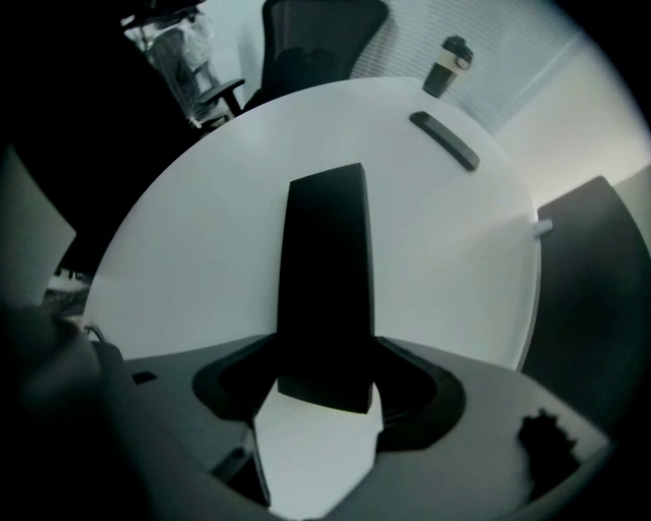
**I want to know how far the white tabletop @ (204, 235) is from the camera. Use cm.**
11.8cm

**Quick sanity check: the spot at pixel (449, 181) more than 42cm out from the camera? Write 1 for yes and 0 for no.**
0

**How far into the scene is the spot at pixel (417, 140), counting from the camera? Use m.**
0.181m

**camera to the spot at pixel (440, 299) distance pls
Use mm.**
129mm

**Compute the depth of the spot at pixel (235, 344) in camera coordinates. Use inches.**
3.0in

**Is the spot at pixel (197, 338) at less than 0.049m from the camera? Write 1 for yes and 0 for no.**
0

